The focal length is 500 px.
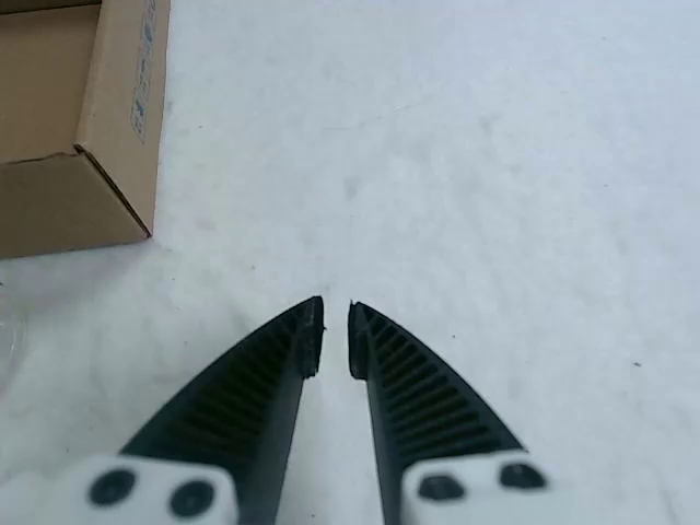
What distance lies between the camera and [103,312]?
0.189m

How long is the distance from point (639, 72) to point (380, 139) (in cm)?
13.2

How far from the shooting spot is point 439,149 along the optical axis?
0.220 metres

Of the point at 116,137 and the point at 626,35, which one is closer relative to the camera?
the point at 116,137

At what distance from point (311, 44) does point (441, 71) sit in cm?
7.0

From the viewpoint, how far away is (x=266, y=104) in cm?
23.8

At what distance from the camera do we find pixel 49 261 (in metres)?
0.200

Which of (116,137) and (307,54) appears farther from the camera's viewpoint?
(307,54)

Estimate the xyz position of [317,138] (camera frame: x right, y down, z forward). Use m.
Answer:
(-0.012, -0.053, 0.226)

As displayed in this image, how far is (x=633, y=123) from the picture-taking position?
22.3 cm

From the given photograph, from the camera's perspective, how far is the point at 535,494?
0.074 m

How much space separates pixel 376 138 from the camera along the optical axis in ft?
0.740

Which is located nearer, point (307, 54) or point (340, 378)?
point (340, 378)

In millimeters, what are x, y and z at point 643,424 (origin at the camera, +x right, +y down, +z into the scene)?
(100, 57, 166)

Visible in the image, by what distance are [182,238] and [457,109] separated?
13.8 centimetres

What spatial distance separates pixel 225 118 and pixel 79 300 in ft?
0.337

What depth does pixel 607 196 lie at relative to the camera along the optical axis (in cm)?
20.5
